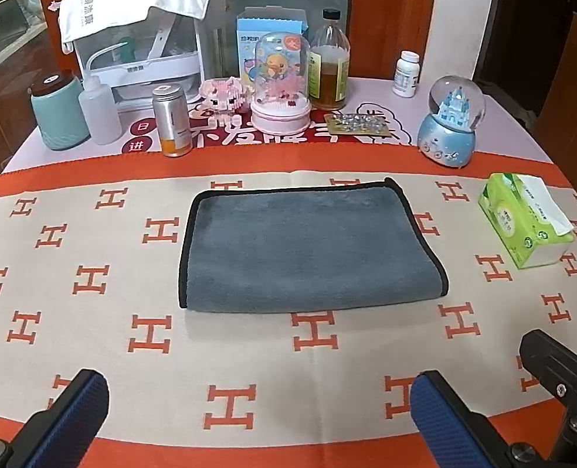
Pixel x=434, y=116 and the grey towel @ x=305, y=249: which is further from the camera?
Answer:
Pixel x=434, y=116.
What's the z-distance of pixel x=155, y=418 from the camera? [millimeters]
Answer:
Approximately 293 mm.
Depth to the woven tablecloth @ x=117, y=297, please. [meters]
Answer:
Approximately 0.381 m.
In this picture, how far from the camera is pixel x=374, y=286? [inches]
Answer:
Approximately 14.9 in.
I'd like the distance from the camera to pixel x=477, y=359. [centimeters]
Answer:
Approximately 34.6 cm.
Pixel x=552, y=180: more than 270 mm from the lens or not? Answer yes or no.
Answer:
Yes.
